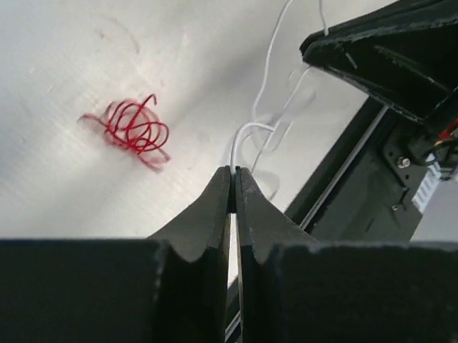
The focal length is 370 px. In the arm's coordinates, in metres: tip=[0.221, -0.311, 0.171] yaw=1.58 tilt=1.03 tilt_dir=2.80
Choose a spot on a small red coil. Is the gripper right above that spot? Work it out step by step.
Small red coil: pixel (134, 129)
Going straight down, the gripper lands at: (131, 163)
Gap right in the image ≈ 0.001 m
Gap up in the image ≈ 0.027 m
Image right, in the arm's axes = (cos(yaw), sin(yaw)) = (cos(1.58), sin(1.58)) = (-0.009, 1.000)
Image up, in the arm's axes = (-sin(yaw), cos(yaw)) = (-1.000, -0.009)
Move = gap right × image right + gap up × image up = 0.001 × (-0.009, 1.000) + 0.027 × (-1.000, -0.009) = (-0.027, 0.001) m
Goal = tip + move = (0.221, -0.311) + (-0.027, 0.001) = (0.194, -0.310) m
Distance to move = √((-0.027)² + 0.001²) = 0.027 m
Lined up (within 0.02 m)? 0.027 ≥ 0.02, so no
